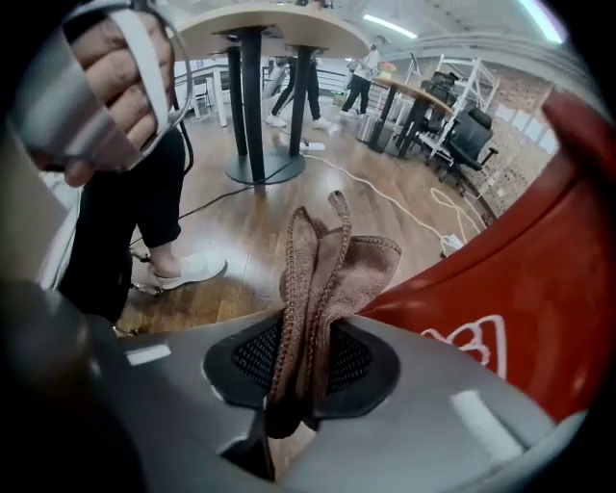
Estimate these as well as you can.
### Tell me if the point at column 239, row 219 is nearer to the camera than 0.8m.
Yes

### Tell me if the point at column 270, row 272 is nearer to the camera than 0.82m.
Yes

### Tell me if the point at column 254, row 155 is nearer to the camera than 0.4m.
No

